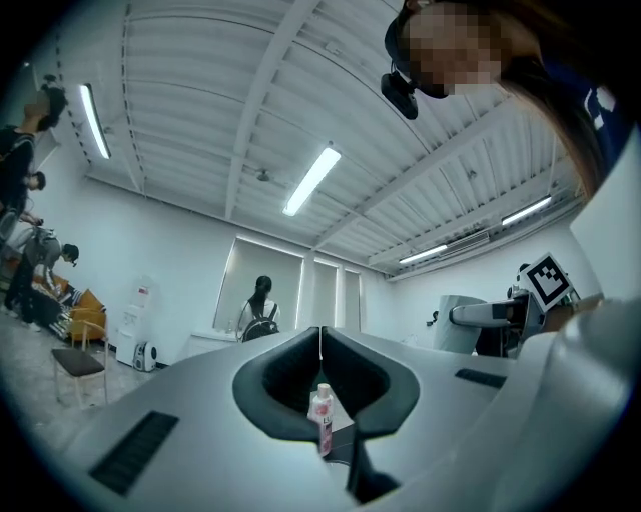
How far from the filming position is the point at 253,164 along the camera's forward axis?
1.870m

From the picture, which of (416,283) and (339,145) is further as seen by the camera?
(416,283)

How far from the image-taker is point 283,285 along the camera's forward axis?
11.273 ft

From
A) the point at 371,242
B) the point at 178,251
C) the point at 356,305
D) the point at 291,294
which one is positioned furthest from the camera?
the point at 356,305

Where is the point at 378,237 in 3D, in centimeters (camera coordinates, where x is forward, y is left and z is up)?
(360.2, -144.3, 38.4)

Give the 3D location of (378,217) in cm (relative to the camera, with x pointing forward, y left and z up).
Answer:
(293.9, -119.0, 72.8)

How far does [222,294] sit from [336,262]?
3018 millimetres

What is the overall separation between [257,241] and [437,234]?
165.47 inches

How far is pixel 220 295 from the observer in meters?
2.625

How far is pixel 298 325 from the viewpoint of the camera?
3.241 m

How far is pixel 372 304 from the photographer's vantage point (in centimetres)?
462.0

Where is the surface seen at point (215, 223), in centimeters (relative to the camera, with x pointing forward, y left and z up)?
(288.4, 226.9, 64.3)

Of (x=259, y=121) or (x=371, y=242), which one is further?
(x=371, y=242)

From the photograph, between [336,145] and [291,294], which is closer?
[336,145]

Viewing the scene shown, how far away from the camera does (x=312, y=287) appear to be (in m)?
3.710

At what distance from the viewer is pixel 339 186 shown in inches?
90.70

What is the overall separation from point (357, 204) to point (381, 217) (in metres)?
0.658

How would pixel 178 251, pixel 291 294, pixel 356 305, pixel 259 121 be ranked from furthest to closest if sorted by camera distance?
pixel 356 305 → pixel 291 294 → pixel 178 251 → pixel 259 121

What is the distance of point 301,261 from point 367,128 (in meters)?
3.164

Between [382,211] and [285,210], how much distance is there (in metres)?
1.820

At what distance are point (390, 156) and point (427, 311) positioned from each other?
4747 millimetres

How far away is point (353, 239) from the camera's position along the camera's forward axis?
148.71 inches

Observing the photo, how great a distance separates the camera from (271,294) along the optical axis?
3210 mm
